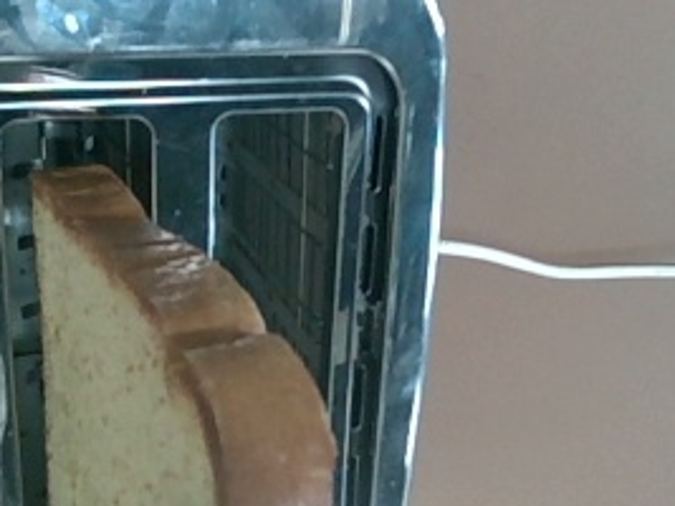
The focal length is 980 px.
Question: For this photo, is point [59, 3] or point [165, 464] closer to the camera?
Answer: point [165, 464]

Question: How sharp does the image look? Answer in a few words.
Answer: Soft and slightly blurry

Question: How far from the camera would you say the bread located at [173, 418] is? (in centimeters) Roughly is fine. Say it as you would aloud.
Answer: fifteen centimetres

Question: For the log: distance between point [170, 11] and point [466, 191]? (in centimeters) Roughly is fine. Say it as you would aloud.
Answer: twenty-nine centimetres

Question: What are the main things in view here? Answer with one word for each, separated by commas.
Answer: toaster, bread, cord

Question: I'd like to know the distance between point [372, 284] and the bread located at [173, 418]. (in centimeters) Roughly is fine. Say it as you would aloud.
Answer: fourteen centimetres

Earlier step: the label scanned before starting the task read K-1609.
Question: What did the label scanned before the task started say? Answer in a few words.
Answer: It read K-1609

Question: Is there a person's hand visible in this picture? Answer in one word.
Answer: No

